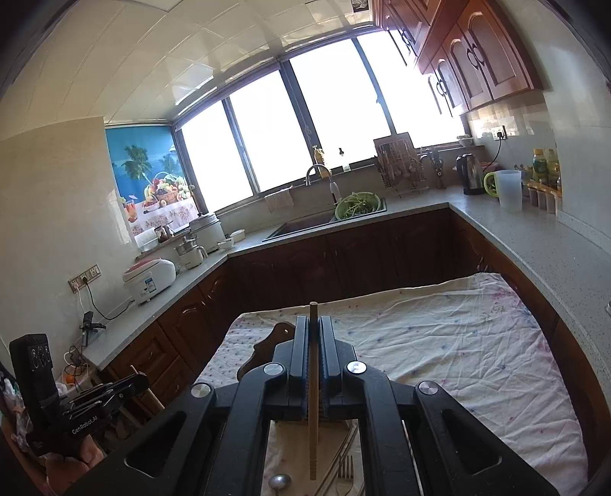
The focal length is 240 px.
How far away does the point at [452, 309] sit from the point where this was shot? Approximately 45.5 centimetres
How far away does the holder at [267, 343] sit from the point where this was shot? Approximately 34.0 centimetres
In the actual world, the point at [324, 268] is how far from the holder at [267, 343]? Approximately 107.8 centimetres
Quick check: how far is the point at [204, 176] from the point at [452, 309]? Approximately 243.7 centimetres
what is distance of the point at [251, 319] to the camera Approximately 70.3 centimetres
